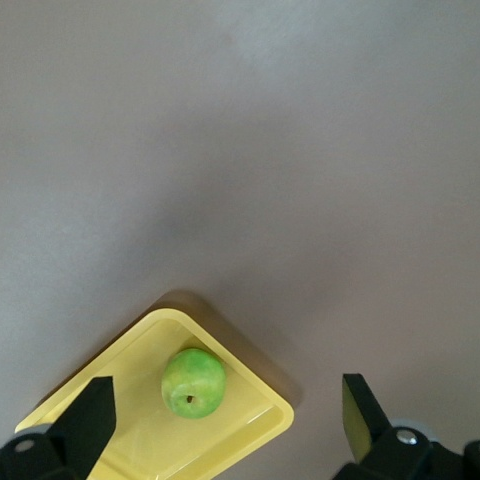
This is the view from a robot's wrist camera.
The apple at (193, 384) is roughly 7.8 cm across.
